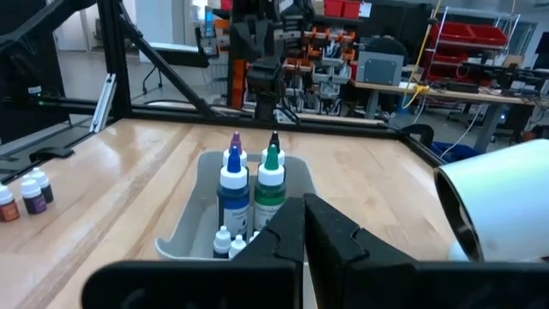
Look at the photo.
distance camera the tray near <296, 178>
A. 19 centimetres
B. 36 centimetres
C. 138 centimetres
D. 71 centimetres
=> B.
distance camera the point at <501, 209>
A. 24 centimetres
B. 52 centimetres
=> A.
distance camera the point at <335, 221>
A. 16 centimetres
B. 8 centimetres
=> B.
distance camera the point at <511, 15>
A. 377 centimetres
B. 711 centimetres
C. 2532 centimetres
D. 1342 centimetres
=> A.
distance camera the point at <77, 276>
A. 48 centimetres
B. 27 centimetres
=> B.
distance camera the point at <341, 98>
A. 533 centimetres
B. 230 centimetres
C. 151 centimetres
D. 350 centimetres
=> B.
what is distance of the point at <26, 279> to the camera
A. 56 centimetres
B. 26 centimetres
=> B.
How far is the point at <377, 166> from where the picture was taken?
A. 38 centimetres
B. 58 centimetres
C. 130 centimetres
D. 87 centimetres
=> B.
